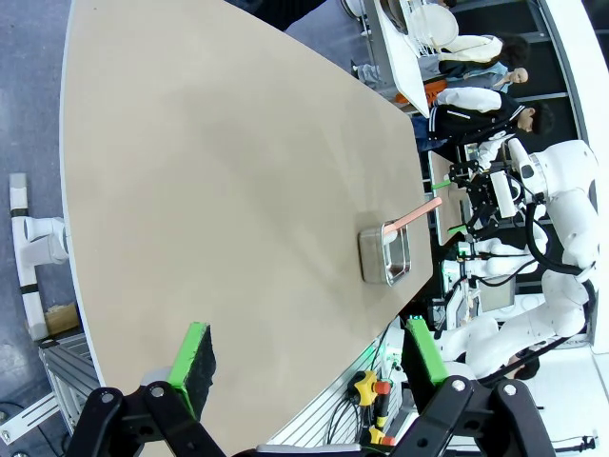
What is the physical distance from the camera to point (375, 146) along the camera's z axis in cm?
82.2

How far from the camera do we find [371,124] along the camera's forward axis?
0.819 metres

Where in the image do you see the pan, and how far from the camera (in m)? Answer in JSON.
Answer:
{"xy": [385, 256], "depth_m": 0.650}

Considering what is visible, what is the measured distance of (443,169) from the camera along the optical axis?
227.5 centimetres

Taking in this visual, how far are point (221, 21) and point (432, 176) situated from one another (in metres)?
1.863

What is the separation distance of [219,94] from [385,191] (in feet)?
1.846

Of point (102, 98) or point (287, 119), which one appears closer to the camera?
point (102, 98)

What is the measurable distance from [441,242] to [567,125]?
3359mm

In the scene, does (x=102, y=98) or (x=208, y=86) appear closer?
(x=102, y=98)

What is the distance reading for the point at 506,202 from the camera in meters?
0.505

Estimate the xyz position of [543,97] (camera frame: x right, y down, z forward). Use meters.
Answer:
(3.203, -1.816, 3.570)

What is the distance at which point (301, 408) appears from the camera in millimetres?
464

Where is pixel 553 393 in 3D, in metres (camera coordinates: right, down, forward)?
(2.447, 1.567, 2.492)

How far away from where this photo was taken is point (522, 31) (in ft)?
11.586

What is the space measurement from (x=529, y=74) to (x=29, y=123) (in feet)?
16.887

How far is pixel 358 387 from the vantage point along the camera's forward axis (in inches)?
34.51

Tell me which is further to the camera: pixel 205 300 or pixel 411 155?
pixel 411 155

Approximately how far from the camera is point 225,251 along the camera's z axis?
37.8cm
